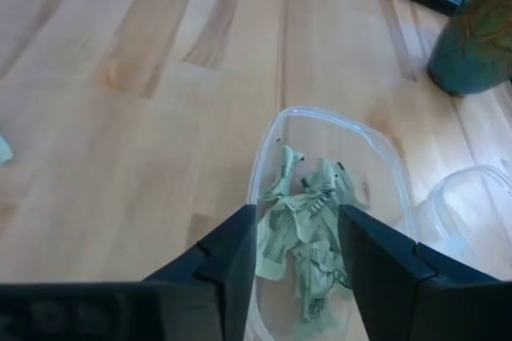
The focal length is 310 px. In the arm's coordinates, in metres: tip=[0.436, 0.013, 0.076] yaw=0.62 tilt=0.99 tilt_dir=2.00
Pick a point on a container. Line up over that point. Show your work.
Container: at (320, 133)
Going straight down, the gripper lands at: (250, 282)
Error right in the picture ≈ 0.053 m
Error up in the picture ≈ 0.126 m
Picture right, in the arm's axes = (cos(yaw), sin(yaw)) = (cos(0.62), sin(0.62)) = (0.814, 0.581)
Picture up, in the arm's axes = (-sin(yaw), cos(yaw)) = (-0.581, 0.814)
Move = error right × picture right + error up × picture up = 0.053 × (0.814, 0.581) + 0.126 × (-0.581, 0.814) = (-0.030, 0.133) m
Target = tip + move = (0.436, 0.013) + (-0.030, 0.133) = (0.406, 0.146) m
Distance to move = √((-0.030)² + 0.133²) = 0.136 m
Lined up before the move (within 0.02 m)? 0.136 ≥ 0.02, so no
